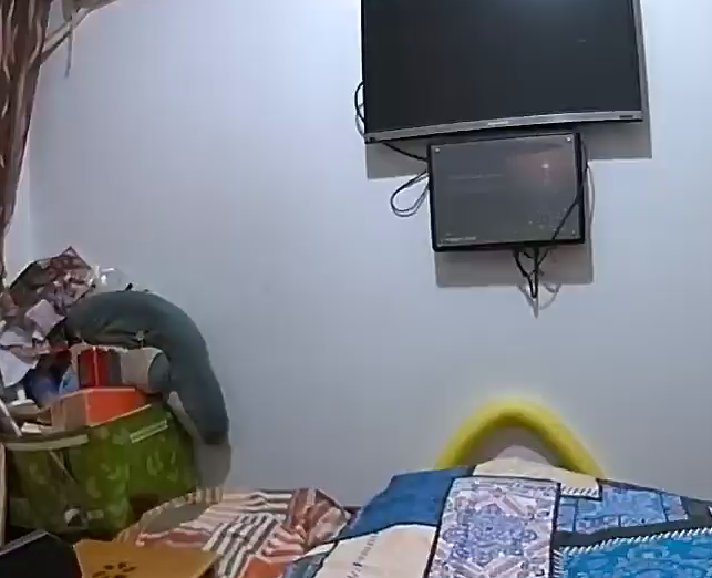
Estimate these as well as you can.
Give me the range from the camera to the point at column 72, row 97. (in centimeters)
It's about 231.2cm away.
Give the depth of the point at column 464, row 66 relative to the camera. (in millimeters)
Somewhere near 1737mm.
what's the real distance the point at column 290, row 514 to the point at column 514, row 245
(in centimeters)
Approximately 87.6cm.
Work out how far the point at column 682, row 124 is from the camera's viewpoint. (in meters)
I'd estimate 1.602m.
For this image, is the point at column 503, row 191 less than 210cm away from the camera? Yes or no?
yes
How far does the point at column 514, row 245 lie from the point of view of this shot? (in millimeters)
It's 1729mm away.
